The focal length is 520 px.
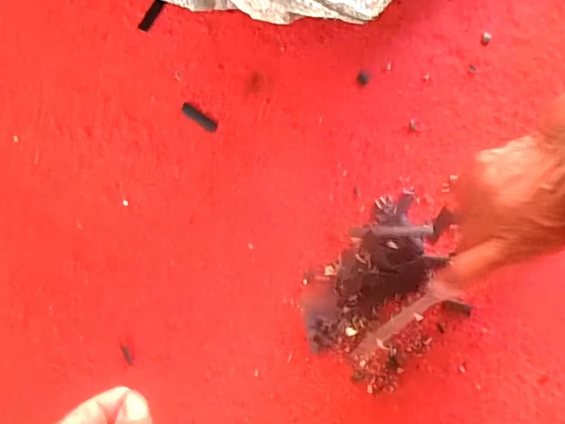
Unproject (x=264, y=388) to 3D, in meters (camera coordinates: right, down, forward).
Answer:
(-0.013, 0.123, 0.363)

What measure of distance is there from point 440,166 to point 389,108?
0.060 meters

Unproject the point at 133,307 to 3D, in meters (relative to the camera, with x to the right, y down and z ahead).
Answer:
(-0.106, 0.068, 0.373)

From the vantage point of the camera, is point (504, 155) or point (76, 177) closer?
point (504, 155)

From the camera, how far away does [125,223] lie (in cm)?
38.3

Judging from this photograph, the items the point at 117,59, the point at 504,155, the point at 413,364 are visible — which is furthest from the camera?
the point at 117,59

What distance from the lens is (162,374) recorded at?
0.366 metres

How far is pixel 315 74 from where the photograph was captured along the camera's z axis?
411mm

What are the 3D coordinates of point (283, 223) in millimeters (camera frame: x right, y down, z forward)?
(1, 8, 382)

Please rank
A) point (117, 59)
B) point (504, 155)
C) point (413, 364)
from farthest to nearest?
point (117, 59) > point (413, 364) > point (504, 155)

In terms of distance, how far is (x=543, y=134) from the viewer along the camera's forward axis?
0.320 metres

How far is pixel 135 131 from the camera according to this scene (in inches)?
15.78

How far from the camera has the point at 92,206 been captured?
1.261 ft

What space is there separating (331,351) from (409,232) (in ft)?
0.332

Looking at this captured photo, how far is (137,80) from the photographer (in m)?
0.409

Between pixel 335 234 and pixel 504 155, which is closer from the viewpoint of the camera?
pixel 504 155

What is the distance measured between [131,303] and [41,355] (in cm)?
7.0

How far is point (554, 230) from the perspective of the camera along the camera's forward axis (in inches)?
11.82

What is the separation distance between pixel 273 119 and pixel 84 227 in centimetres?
16.2

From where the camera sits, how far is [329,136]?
1.303ft

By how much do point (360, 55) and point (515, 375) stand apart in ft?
0.869

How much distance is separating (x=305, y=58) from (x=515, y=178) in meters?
0.189
